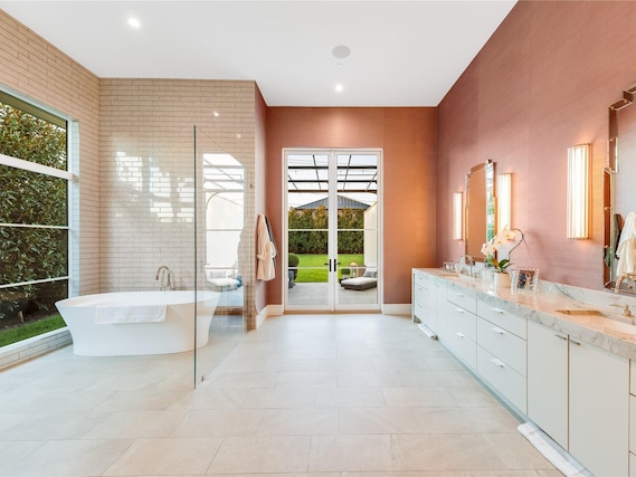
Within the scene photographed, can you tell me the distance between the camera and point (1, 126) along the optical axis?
3.28 m

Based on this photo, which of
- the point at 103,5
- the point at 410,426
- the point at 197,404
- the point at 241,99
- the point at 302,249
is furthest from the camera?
the point at 302,249

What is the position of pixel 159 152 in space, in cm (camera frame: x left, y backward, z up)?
(225, -444, 123)

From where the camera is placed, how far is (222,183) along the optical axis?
3503 millimetres

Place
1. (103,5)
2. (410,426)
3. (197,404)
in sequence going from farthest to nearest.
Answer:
(103,5) → (197,404) → (410,426)

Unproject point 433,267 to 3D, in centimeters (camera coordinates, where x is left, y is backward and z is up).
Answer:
(-199, -509, -50)

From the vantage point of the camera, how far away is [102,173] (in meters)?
4.51

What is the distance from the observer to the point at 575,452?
1530mm

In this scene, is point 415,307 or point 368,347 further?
point 415,307

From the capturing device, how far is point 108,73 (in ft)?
14.3

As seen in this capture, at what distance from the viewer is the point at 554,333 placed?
167cm

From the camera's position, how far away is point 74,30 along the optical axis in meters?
3.49

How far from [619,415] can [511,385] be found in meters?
0.84

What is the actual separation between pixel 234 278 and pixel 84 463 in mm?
2128

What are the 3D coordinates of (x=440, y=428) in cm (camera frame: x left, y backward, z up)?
(-84, -201, -129)

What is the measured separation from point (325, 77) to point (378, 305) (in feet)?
12.2

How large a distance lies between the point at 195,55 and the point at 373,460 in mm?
4549

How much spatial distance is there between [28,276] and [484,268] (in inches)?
204

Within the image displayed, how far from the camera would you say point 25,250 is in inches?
138

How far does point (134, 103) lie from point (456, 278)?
500 cm

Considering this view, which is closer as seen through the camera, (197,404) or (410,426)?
(410,426)

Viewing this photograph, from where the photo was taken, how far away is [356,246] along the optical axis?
5.28 m

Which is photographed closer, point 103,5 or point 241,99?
point 103,5
